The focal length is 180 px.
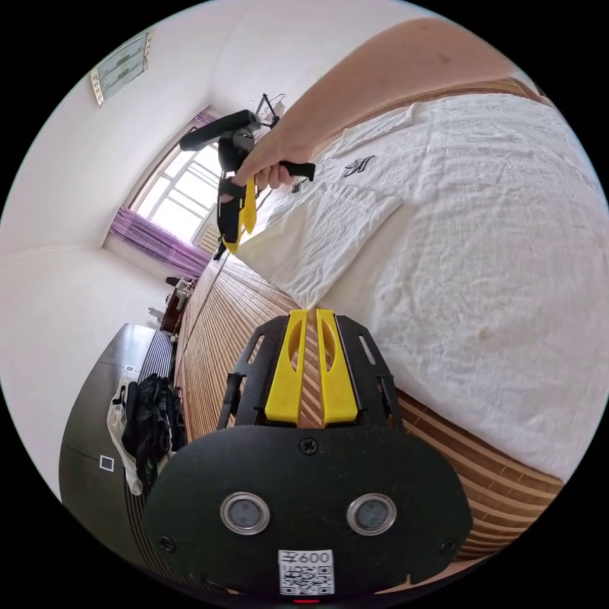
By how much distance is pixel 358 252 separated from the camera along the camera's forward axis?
0.217 m

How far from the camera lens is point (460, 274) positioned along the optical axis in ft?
0.386

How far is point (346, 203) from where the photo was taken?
28.3cm

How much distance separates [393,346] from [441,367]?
0.045 meters

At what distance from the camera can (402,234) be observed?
0.177m

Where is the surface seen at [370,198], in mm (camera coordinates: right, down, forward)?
(101, -172, 239)

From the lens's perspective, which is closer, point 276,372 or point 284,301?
point 276,372

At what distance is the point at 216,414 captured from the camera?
0.315 m

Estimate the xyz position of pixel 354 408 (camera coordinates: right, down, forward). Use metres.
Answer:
(0.020, 0.040, 0.064)

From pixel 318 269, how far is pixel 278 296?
3.64 inches

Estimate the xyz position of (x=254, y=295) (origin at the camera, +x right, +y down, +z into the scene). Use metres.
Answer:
(-0.115, -0.030, 0.392)

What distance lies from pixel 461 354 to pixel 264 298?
326 mm

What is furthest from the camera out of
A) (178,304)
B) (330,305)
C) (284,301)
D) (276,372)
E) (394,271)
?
(178,304)

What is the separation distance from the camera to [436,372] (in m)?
0.109

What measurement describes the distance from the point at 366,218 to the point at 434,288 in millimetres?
149

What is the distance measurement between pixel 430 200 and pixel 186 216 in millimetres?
5223

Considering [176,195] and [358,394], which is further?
[176,195]

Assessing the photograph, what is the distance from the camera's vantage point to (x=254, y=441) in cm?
4.7

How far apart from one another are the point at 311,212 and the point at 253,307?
0.796ft

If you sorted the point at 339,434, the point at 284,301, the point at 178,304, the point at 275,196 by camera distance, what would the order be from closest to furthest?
1. the point at 339,434
2. the point at 284,301
3. the point at 275,196
4. the point at 178,304

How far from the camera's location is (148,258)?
318.6 cm

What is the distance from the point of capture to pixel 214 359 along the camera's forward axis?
17.05 inches

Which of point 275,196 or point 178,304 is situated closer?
point 275,196
